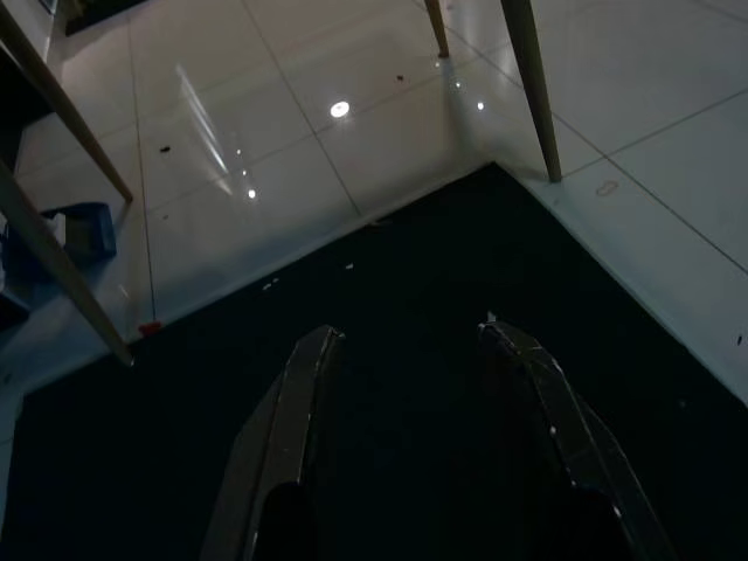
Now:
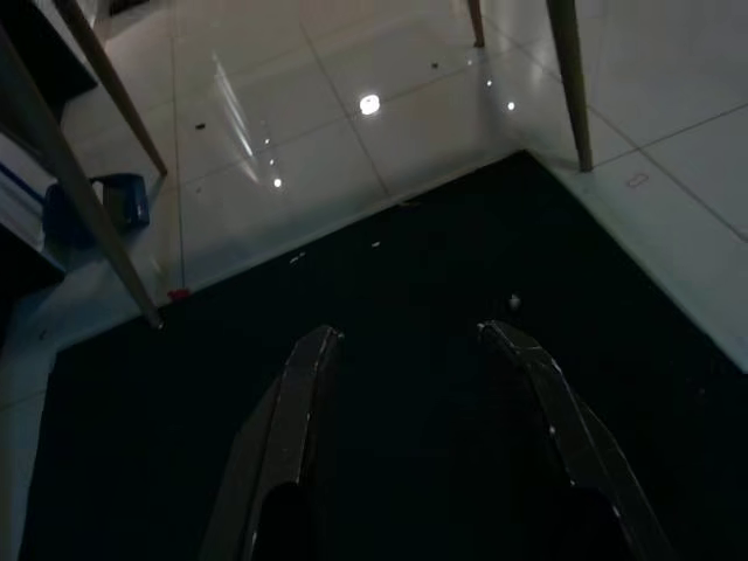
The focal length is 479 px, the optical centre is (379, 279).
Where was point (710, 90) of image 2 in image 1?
[670, 95]
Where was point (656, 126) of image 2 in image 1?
[621, 133]
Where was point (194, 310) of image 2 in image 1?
[167, 343]
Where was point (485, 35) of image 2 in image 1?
[449, 45]
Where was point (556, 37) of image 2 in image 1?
[518, 53]
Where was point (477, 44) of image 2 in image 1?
[441, 55]
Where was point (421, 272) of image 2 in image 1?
[397, 293]
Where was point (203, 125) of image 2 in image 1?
[168, 148]
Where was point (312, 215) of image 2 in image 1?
[284, 238]
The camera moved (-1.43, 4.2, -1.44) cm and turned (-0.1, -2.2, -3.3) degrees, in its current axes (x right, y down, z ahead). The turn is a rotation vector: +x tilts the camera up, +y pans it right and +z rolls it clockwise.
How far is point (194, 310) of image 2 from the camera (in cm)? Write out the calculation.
Match in image 1: (167, 343)
Lens distortion: small
Corrected for the turn = (167, 343) rotated by (0.1, 2.2, 3.3) degrees = (185, 330)
Shift in y = 330 - 310 = 20 px
Pixels from centre = 330 - 279 = 51 px
Depth = (focal length × move down - pixels from centre × move ahead) / shift = (479 × 4.2 - 51 × (-1.44)) / 20 = (2011.8 - (-73.44)) / 20 = 2085.24 / 20 = 104.3 cm
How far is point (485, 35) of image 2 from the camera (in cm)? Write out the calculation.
Match in image 1: (449, 45)
Lens distortion: small
Corrected for the turn = (449, 45) rotated by (0.1, 2.2, 3.3) degrees = (481, 47)
Shift in y = 47 - 35 = 12 px
Pixels from centre = 47 - 279 = -232 px
Depth = (focal length × move down - pixels from centre × move ahead) / shift = (479 × 4.2 - (-232) × (-1.44)) / 12 = (2011.8 - 334.08) / 12 = 1677.72 / 12 = 139.8 cm
